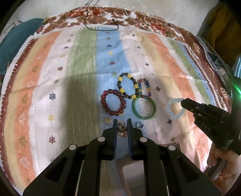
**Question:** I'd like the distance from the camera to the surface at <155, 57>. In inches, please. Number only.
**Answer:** 14.7

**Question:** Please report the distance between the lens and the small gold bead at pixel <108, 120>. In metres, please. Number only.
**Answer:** 0.225

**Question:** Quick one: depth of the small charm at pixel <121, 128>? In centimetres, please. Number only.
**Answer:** 12.0

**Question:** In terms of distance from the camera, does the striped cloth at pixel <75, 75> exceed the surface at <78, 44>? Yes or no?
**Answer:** No

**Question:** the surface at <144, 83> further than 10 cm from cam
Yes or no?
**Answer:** Yes

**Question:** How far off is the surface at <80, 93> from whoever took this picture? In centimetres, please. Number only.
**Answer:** 23.6

